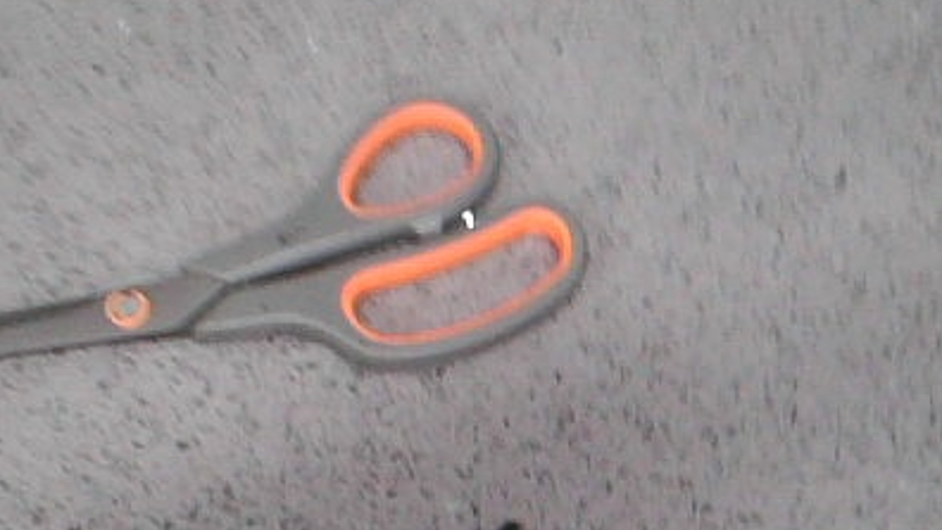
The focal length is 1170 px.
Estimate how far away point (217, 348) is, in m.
0.31
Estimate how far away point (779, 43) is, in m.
0.35
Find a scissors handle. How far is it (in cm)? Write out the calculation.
Location: (317, 305)
Opposite edges: (380, 258), (411, 363)
Span in pixels = √((411 − 380)² + (363 − 258)²) = 109 px
True span ≈ 2.9 cm
Distance from the camera = focal length × true span ÷ span in pixels = 1170 × 2.9 ÷ 109 = 31.1 cm
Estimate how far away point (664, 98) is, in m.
0.34
